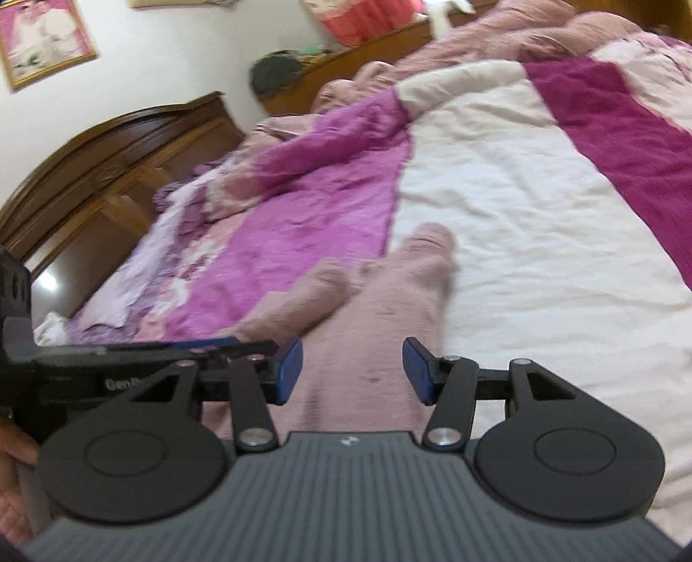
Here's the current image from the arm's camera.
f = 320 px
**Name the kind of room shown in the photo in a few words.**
A bedroom

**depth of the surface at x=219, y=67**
192.8 centimetres

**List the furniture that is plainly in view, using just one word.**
Bed

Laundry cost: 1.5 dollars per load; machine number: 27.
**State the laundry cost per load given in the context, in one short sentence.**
The laundry costs 1.5 dollars per load.

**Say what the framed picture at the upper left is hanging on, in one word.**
Wall

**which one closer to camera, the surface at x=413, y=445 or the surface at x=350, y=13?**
The surface at x=413, y=445

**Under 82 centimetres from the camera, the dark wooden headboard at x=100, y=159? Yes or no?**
No

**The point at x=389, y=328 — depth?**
19.9 centimetres

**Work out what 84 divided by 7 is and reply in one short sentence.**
84 divided by 7 is 12.

